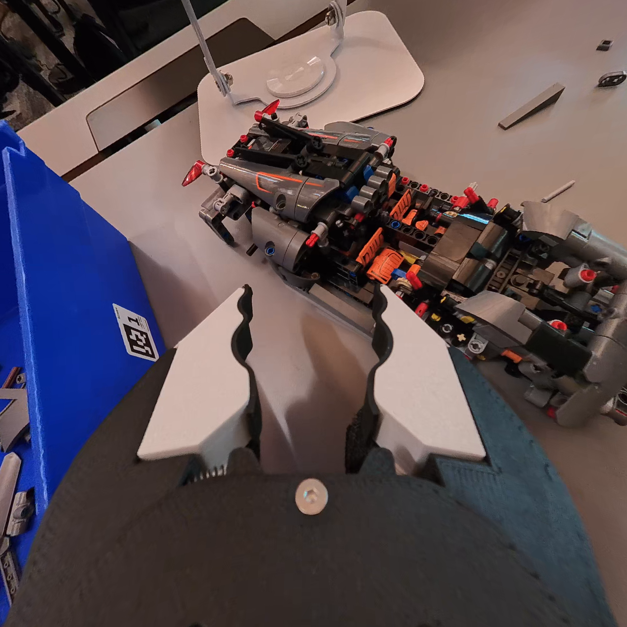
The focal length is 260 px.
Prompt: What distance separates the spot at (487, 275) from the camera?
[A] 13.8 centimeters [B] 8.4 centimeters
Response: A

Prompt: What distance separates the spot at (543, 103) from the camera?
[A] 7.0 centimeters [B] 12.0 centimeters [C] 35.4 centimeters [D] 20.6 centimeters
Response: D

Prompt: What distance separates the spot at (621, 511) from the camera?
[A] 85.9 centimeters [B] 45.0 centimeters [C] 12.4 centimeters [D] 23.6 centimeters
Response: C

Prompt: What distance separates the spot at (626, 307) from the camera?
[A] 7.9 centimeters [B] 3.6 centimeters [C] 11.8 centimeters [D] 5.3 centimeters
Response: C

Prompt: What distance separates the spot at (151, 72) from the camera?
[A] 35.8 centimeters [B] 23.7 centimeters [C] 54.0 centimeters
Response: A

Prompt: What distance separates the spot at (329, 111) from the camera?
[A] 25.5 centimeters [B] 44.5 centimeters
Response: A

